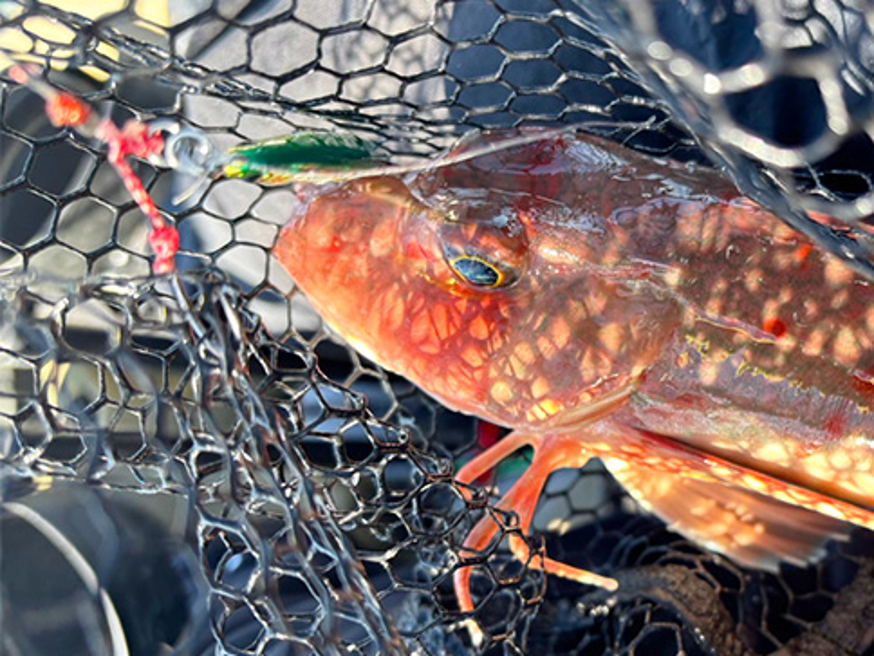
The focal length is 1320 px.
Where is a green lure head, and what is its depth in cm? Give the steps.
Pixel: (298, 158)
Edges: (219, 167), (380, 152)
Size in the image = √((380 − 219)² + (167 − 152)²) = 162 px
Real size ≈ 3.2 cm
Depth = focal length × real size ÷ size in the image = 1320 × 3.2 ÷ 162 = 26.1 cm
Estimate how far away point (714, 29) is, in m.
0.247
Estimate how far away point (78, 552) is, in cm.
29.8
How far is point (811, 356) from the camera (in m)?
0.264
